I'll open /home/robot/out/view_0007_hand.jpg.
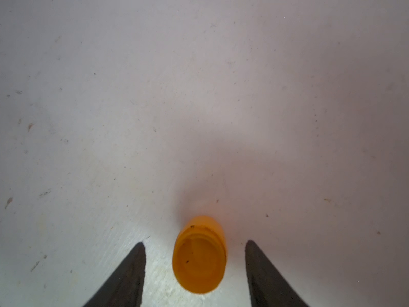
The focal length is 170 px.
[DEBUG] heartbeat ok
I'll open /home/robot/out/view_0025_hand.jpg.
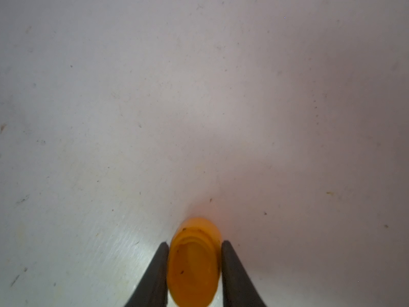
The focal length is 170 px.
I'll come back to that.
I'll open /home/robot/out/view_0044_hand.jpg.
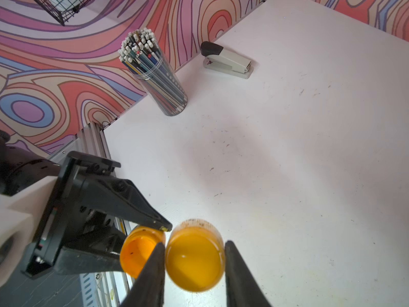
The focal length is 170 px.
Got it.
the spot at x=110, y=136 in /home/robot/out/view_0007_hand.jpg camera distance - 0.137 meters
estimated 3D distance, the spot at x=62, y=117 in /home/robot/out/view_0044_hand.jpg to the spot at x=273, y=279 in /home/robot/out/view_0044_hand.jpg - 0.687 meters
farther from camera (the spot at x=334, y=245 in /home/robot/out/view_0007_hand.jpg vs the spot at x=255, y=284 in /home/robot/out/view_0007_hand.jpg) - the spot at x=334, y=245 in /home/robot/out/view_0007_hand.jpg
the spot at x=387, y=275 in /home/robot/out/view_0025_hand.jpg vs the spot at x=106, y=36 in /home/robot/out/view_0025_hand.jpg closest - the spot at x=387, y=275 in /home/robot/out/view_0025_hand.jpg
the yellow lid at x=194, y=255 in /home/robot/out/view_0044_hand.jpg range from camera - 0.088 meters
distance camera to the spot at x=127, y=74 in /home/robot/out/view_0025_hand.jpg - 0.125 meters
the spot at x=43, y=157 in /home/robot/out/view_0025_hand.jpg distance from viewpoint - 0.124 meters
